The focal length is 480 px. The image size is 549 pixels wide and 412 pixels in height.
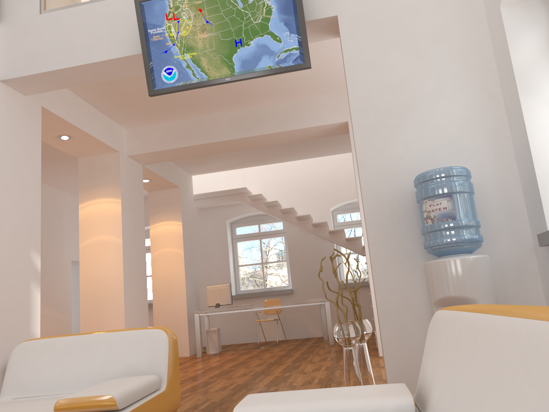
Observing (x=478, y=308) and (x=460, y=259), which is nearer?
(x=478, y=308)

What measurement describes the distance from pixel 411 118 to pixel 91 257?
4.65 m

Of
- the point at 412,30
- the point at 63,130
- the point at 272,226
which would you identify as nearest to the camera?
the point at 412,30

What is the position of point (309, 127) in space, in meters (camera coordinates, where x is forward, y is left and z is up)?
(6.39, -0.47, 1.05)

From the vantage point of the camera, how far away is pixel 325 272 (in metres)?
9.88

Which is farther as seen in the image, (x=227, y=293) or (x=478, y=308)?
(x=227, y=293)

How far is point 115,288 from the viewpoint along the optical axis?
246 inches

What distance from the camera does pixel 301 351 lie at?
7.19 m

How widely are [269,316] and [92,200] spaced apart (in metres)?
4.40

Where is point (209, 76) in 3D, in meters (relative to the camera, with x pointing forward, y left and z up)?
(3.94, 0.54, 1.07)

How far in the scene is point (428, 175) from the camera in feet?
10.3

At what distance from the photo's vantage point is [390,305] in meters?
3.42

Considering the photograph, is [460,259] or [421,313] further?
[421,313]

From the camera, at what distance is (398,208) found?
11.6ft

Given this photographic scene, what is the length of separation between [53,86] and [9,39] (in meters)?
0.56

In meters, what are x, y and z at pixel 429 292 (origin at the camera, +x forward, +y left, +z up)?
(3.12, -1.02, -0.57)

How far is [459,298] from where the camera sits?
2927mm

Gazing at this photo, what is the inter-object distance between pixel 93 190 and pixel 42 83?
2.24 m

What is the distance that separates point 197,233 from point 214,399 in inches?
268

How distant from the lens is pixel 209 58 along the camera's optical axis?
3932 mm

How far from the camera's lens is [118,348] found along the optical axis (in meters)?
2.56

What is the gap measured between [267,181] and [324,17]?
6646 mm

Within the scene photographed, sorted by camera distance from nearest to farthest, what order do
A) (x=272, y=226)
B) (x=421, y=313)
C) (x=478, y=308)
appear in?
(x=478, y=308) < (x=421, y=313) < (x=272, y=226)
